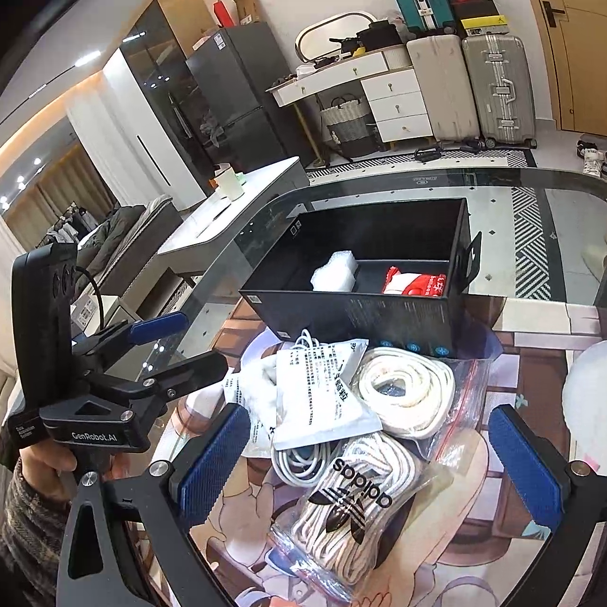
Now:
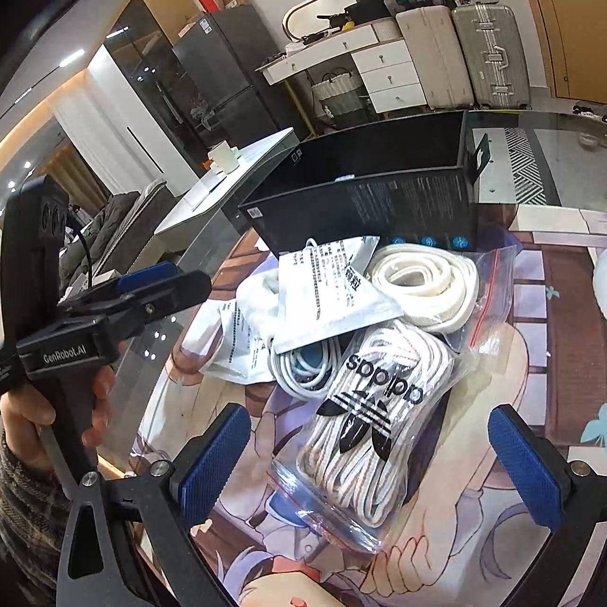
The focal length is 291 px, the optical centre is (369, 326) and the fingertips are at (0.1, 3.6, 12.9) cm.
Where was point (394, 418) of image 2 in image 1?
[368, 516]
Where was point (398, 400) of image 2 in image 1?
[371, 502]
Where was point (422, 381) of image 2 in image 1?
[392, 490]
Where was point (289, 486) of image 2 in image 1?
[285, 546]
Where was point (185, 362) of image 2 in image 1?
[190, 419]
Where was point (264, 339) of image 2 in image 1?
[264, 425]
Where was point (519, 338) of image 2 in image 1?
[483, 444]
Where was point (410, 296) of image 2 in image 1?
[391, 406]
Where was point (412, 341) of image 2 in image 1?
[386, 456]
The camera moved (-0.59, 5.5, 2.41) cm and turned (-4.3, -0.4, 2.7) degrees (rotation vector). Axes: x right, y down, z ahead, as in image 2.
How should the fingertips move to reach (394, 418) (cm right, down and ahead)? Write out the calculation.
Same point in image 1: (368, 516)
Lens distortion: too large to triangulate
Depth ≈ 12.0 cm
Right of the camera ≈ 1.1 cm
Down from the camera ≈ 4.0 cm
From the fingertips = (right, down, depth) - fingertips = (1.1, 4.0, 12.0) - (0.1, 3.6, 12.9) = (1.0, 0.4, -0.9) cm
If I closed now, would that point be between the fingertips? yes
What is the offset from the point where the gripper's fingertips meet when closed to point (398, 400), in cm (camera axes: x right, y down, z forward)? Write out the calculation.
Same point in image 1: (371, 502)
Lens distortion: too large to triangulate
Depth ≈ 12.3 cm
Right of the camera = (x - centre x) · depth / focal length = (398 - 369) · 12.3 / 291 = 1.2 cm
Down from the camera = (y - centre y) · depth / focal length = (400 - 326) · 12.3 / 291 = 3.1 cm
From the fingertips = (right, down, depth) - fingertips = (1.2, 3.1, 12.3) - (0.1, 3.6, 12.9) = (1.1, -0.5, -0.6) cm
If I closed now, would that point be between the fingertips? yes
